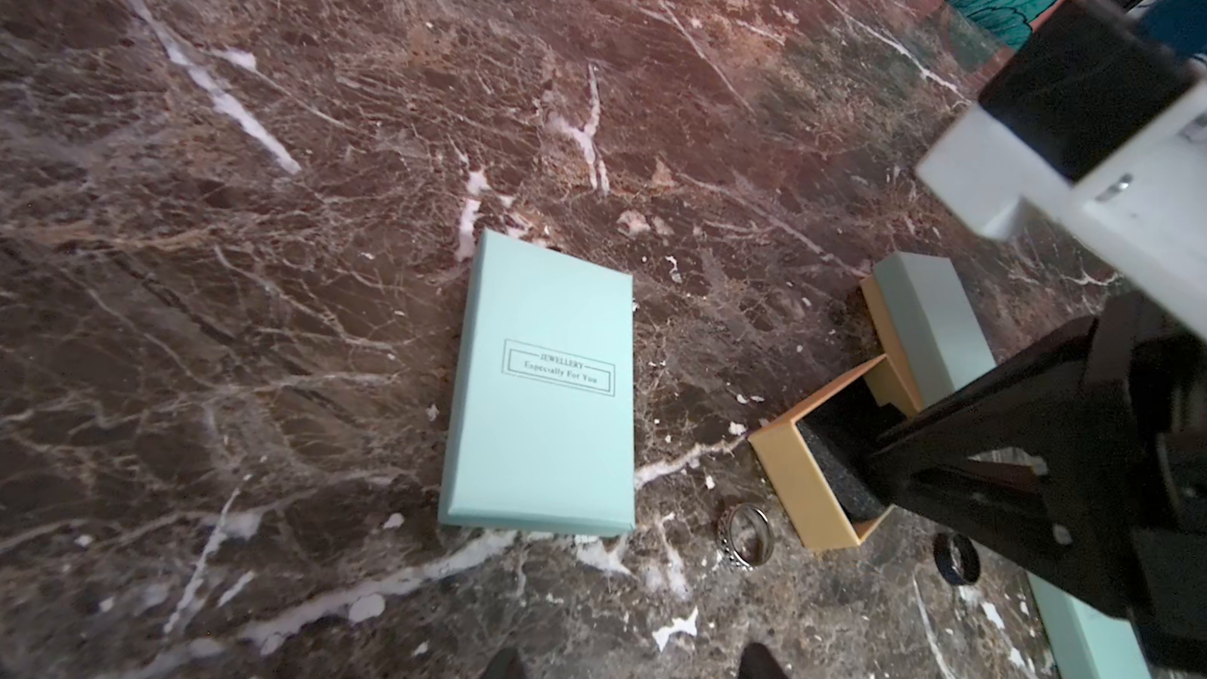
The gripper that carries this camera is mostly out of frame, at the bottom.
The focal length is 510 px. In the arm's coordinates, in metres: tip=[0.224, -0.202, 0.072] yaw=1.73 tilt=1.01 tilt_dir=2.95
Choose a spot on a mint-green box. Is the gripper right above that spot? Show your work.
Mint-green box: pixel (542, 384)
Spot straight below the gripper: (522, 662)
Offset right in the picture ~ -0.011 m (measured in the arm's xy plane; from this camera angle, the point appears right of the landing spot)
Offset up in the picture ~ 0.067 m
Picture right, in the arm's axes = (cos(yaw), sin(yaw)) = (cos(1.73), sin(1.73)) = (-0.159, 0.987)
Picture up, in the arm's axes = (-sin(yaw), cos(yaw)) = (-0.987, -0.159)
Move = offset right * picture right + offset up * picture up = -0.011 * (-0.159, 0.987) + 0.067 * (-0.987, -0.159) = (-0.064, -0.022) m
New position = tip + move = (0.224, -0.202) + (-0.064, -0.022) = (0.160, -0.224) m
Length of the move = sqrt((-0.064)**2 + (-0.022)**2) = 0.068 m
Lined up (within 0.02 m)? 0.068 >= 0.02, so no
